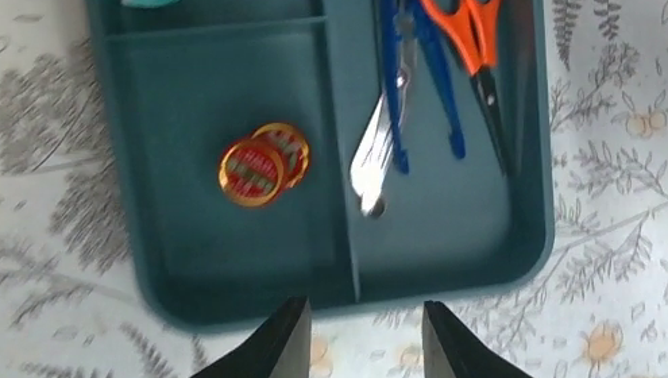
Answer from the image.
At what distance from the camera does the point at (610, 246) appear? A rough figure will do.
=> 25 cm, roughly.
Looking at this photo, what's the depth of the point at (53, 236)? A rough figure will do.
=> It's about 23 cm away.
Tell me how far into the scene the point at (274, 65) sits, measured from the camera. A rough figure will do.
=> It's roughly 23 cm from the lens.
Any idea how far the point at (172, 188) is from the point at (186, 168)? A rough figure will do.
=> Approximately 1 cm.
